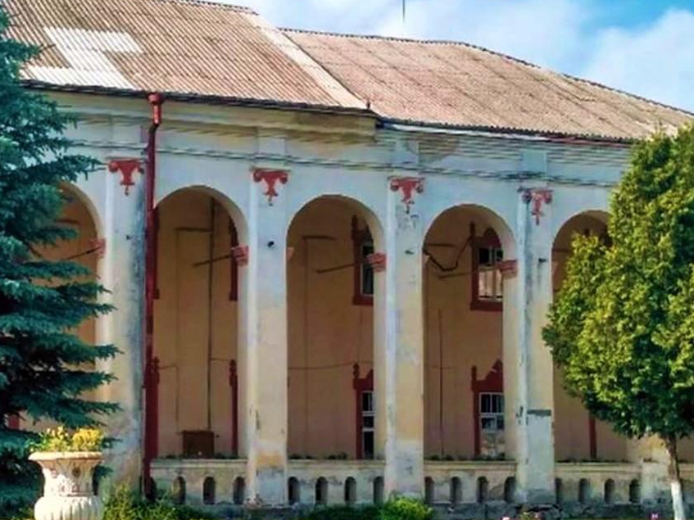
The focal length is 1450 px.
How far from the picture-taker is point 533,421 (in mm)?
27348

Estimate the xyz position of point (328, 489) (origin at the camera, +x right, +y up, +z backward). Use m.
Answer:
(-0.34, -4.13, -26.05)

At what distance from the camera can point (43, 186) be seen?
59.9ft

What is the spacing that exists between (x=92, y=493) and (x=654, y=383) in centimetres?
995

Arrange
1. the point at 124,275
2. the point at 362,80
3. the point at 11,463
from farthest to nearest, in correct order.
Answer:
1. the point at 362,80
2. the point at 124,275
3. the point at 11,463

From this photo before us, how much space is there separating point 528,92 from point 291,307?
6946 mm

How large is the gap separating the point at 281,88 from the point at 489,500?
28.3 feet

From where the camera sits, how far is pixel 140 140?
25.0m

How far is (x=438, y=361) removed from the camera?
32.6 m

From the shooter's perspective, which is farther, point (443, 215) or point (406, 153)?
point (443, 215)

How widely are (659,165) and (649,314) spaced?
91.1 inches

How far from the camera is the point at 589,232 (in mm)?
29870

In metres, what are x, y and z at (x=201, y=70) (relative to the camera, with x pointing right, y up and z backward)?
(-2.69, 3.50, -26.98)

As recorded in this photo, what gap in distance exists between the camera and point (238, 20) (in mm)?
31429

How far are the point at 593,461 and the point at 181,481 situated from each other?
8.64 metres

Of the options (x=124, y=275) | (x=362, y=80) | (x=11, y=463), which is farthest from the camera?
(x=362, y=80)

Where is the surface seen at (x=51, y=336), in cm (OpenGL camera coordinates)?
(-364, -94, -1796)

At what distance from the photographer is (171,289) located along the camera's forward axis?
30204 millimetres

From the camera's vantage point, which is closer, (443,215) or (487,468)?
(487,468)

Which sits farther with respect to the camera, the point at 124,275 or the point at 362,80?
the point at 362,80

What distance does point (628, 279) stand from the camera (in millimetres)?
21525

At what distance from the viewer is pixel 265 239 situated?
25869 mm

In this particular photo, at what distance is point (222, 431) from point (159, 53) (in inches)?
320
